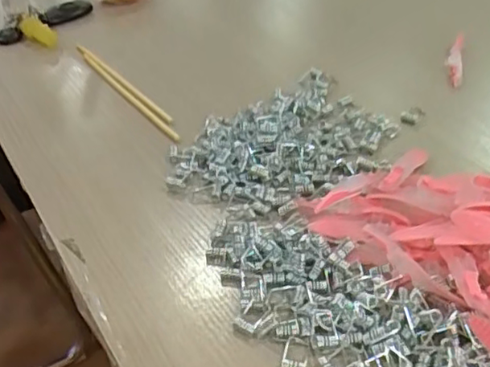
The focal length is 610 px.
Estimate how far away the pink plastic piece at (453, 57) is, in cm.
55.2
